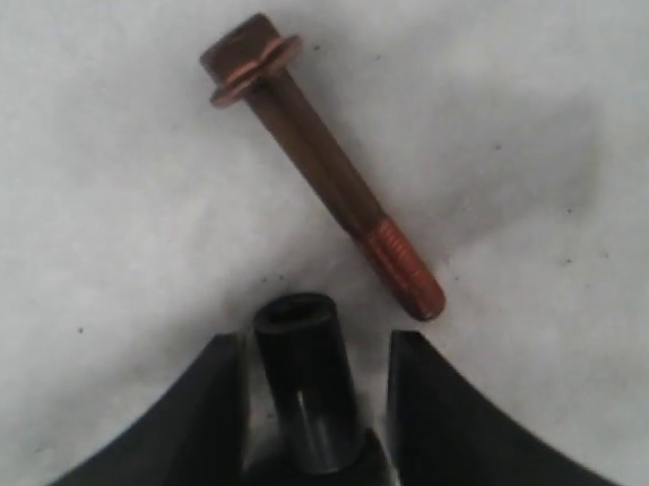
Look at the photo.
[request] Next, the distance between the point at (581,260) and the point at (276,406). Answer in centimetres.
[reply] 8.3 cm
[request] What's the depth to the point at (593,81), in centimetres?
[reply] 12.9 cm
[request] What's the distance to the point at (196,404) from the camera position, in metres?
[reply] 0.087 m
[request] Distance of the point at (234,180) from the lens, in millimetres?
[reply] 118 mm
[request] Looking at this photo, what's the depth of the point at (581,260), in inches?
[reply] 5.6 in
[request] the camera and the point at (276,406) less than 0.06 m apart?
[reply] no
